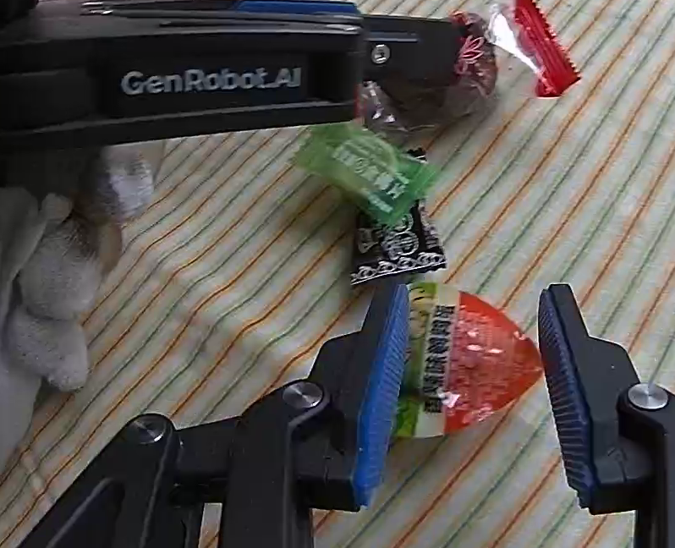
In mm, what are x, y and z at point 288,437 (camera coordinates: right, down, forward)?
(-8, 25, 77)

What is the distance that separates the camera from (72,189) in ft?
0.417

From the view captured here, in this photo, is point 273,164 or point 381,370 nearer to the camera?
point 381,370

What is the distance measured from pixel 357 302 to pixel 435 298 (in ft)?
0.116

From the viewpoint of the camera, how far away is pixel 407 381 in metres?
0.125

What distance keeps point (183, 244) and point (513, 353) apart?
123 millimetres

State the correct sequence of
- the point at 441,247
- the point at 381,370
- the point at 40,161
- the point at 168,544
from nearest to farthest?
1. the point at 168,544
2. the point at 381,370
3. the point at 40,161
4. the point at 441,247

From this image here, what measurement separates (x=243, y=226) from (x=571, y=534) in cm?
14.4

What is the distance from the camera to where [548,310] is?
0.340 feet

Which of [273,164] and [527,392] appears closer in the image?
[527,392]

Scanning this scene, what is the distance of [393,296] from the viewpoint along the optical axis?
11.4 centimetres

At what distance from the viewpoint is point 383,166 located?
6.18 inches

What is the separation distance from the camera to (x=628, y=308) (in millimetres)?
130

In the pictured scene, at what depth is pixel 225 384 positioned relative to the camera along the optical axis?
15.8cm

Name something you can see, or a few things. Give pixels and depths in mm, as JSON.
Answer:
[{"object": "small black-and-white patterned sweet", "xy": [398, 247], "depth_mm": 156}, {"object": "green sachet", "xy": [369, 167], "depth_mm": 158}, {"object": "red-and-green jelly cup", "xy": [474, 366], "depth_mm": 125}]

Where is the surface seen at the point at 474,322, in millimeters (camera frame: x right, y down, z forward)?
(34, 13, 127)

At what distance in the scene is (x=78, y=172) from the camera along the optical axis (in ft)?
0.413

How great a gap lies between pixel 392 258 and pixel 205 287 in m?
0.067
